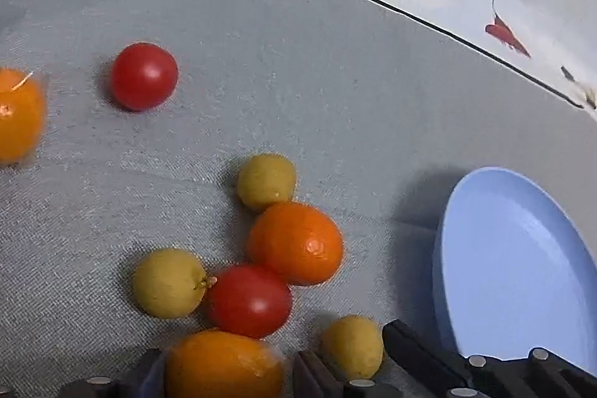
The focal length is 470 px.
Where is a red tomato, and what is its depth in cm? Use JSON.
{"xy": [247, 300], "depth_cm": 17.4}
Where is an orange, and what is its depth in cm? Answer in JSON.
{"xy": [293, 237], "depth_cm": 18.4}
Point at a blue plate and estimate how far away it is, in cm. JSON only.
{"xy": [517, 283], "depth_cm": 27.0}
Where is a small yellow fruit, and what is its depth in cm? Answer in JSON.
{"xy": [352, 339], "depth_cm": 18.7}
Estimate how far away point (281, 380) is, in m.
0.155
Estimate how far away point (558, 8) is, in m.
0.448
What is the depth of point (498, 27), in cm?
43.3
